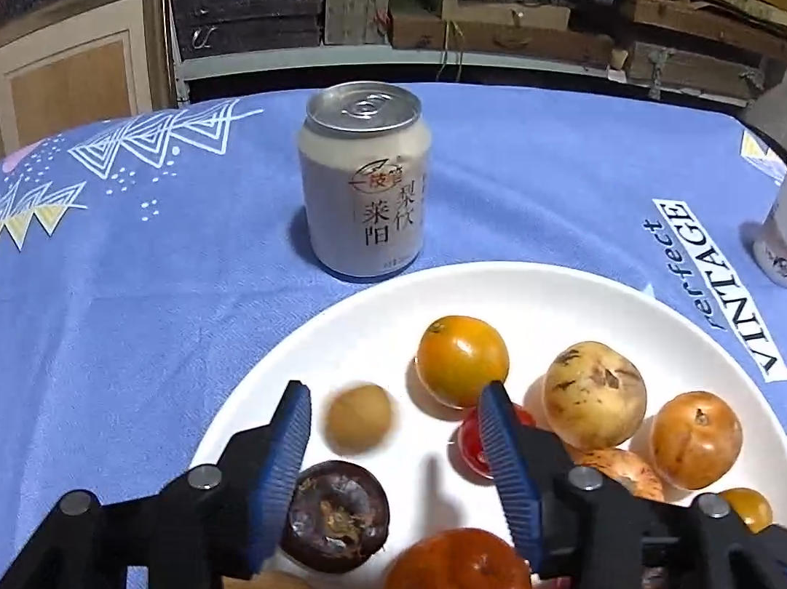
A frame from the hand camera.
Listing the dark purple mangosteen and the yellow-orange fruit near column 463, row 360 by position from left to right, someone accidentally reversed the order. Which ended up last, the dark purple mangosteen or the yellow-orange fruit near column 463, row 360?
Answer: the dark purple mangosteen
If the camera were centred on the yellow-orange fruit near column 463, row 360 and should pan to centre the dark purple mangosteen, which pan direction would be an error, right or left?
Answer: right
